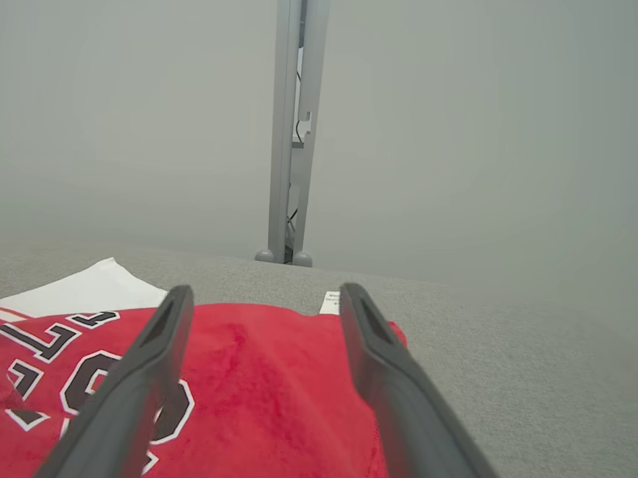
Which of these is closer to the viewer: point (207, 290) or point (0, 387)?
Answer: Point (0, 387), I think.
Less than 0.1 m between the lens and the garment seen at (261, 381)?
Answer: no
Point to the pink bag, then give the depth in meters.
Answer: The camera can't see the pink bag from here.
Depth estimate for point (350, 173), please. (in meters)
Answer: Approximately 0.639 m.
